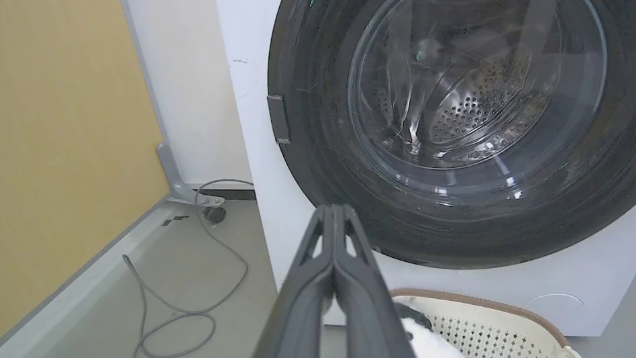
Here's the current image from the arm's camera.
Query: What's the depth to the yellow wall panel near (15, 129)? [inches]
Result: Looks like 28 inches.
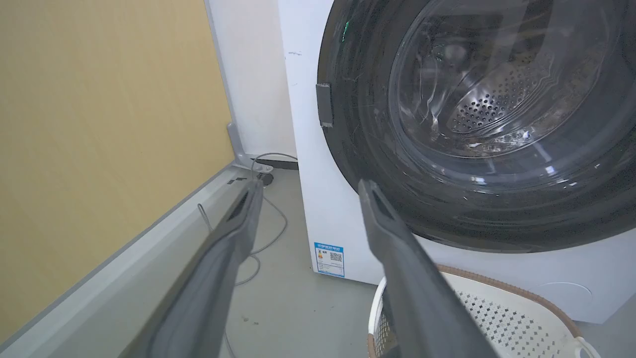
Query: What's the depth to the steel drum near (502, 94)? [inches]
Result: Looks like 13 inches.
